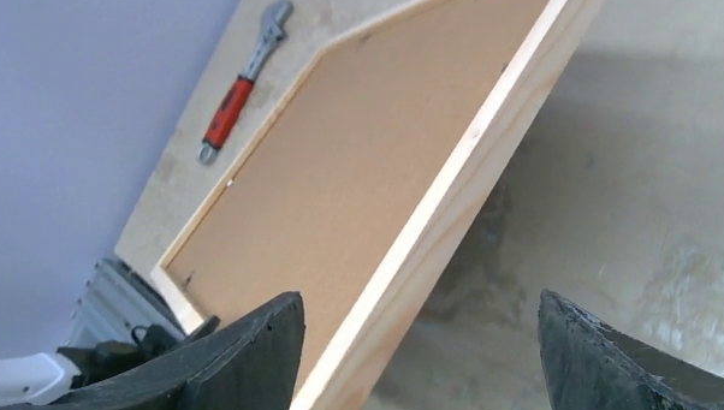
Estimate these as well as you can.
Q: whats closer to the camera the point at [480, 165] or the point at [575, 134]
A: Should be the point at [480, 165].
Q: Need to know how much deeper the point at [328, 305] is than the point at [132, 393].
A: Something like 19.5 cm.
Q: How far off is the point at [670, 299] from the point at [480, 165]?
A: That's roughly 21.9 cm.
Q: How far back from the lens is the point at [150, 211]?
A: Its depth is about 80.4 cm.
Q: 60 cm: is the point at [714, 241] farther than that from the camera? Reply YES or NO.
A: NO.
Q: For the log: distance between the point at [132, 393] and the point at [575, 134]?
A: It comes to 42.7 cm.
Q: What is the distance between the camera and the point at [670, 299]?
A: Around 35.1 cm.
